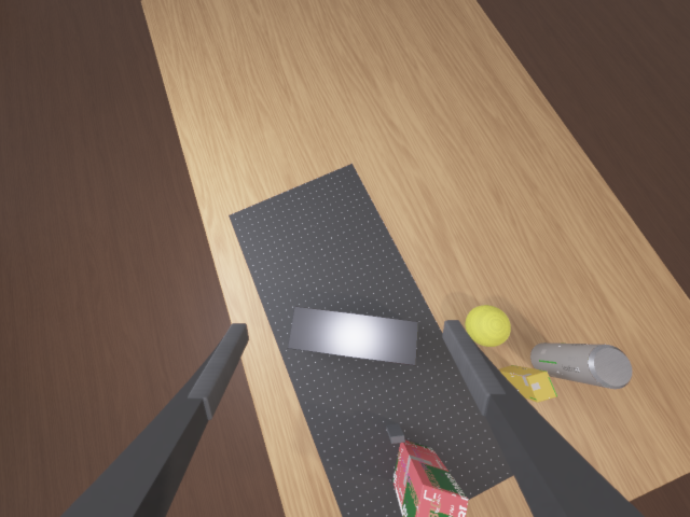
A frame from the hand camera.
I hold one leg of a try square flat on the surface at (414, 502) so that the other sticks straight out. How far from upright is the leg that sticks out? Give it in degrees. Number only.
89
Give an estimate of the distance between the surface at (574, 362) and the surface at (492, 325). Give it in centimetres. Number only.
11
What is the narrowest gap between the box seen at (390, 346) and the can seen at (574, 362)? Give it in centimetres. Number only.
20
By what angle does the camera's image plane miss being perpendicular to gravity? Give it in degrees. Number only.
15
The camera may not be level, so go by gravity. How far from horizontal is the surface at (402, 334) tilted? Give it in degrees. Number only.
0
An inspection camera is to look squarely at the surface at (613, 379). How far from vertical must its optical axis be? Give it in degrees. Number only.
1
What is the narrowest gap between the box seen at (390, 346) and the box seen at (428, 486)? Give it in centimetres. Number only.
12
